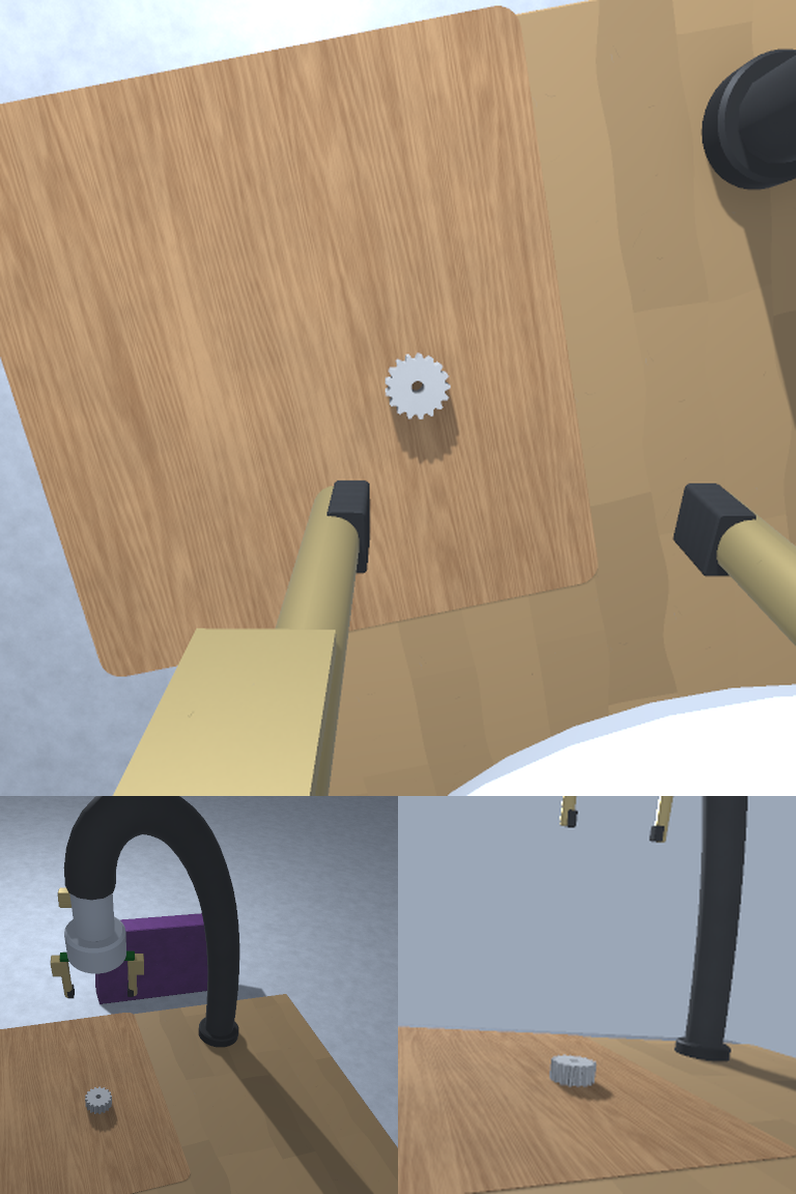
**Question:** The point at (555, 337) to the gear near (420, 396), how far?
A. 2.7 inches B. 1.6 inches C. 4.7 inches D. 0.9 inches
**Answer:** C

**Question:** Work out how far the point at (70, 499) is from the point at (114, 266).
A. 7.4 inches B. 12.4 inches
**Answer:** A

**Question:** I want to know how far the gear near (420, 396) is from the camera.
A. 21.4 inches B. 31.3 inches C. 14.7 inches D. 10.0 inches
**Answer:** C

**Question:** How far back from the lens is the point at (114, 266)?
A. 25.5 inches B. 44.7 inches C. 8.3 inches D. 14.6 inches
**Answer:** D

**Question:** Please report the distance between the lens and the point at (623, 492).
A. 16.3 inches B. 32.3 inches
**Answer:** A

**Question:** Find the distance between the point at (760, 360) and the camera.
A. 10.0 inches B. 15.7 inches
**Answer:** B

